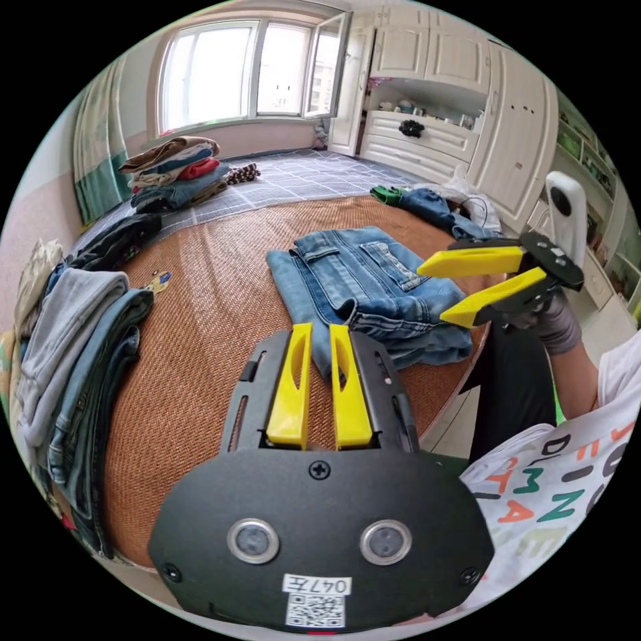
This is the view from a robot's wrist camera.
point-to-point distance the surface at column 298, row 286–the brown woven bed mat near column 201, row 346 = 6.6 inches
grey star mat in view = no
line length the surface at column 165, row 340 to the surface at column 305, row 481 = 11.3 inches
